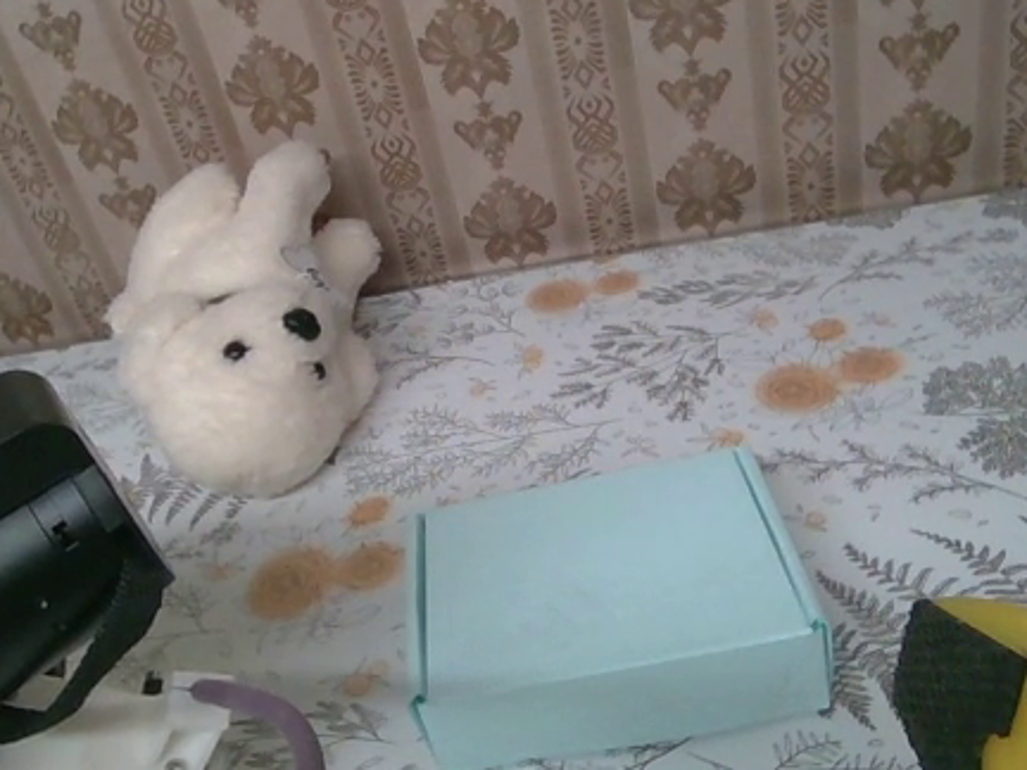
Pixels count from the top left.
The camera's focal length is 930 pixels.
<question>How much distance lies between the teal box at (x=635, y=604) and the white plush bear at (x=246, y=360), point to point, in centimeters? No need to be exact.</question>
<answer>approximately 24 centimeters</answer>
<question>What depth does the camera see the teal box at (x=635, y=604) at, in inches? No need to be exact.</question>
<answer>approximately 14 inches</answer>
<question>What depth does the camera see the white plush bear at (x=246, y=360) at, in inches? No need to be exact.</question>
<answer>approximately 19 inches</answer>
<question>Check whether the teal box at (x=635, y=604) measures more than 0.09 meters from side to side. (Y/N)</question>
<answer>Y</answer>
